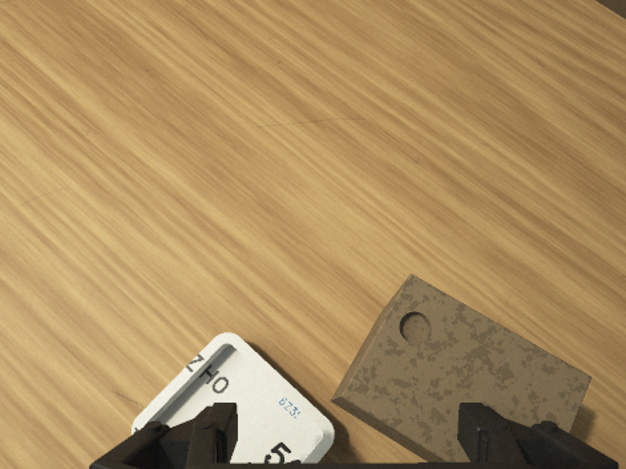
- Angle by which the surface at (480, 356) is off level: 0°
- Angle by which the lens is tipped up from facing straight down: 22°
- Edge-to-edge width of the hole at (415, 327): 1.3 cm
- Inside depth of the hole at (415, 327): 0.4 cm
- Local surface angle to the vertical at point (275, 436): 90°
